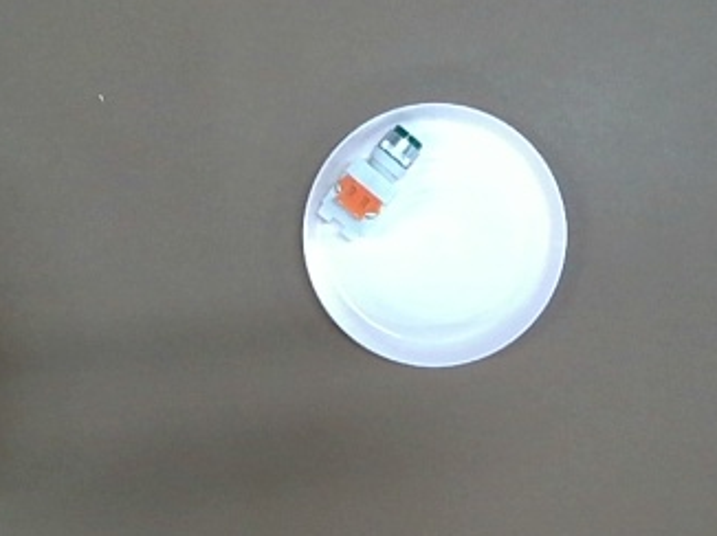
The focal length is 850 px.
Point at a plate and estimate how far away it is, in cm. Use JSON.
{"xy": [451, 275], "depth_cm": 61.3}
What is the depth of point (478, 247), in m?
0.609
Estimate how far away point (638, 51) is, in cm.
59.7
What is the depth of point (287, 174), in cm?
61.1
